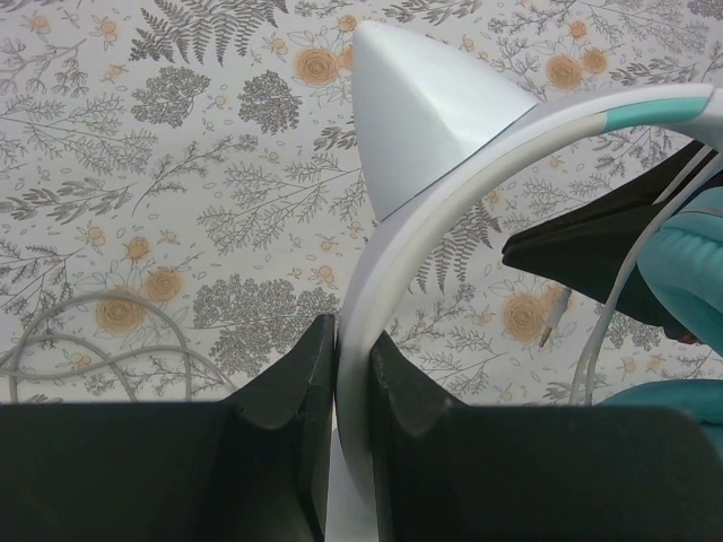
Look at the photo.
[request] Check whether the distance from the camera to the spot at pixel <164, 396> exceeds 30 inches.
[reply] no
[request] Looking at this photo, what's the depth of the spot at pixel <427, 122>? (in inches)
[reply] about 4.1 inches
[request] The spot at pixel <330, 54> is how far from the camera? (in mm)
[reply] about 432 millimeters
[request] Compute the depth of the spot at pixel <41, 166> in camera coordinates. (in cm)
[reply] about 38.2 centimeters
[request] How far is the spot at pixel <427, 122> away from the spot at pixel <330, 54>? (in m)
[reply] about 0.377 meters
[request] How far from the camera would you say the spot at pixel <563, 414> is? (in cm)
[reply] about 3.3 centimeters
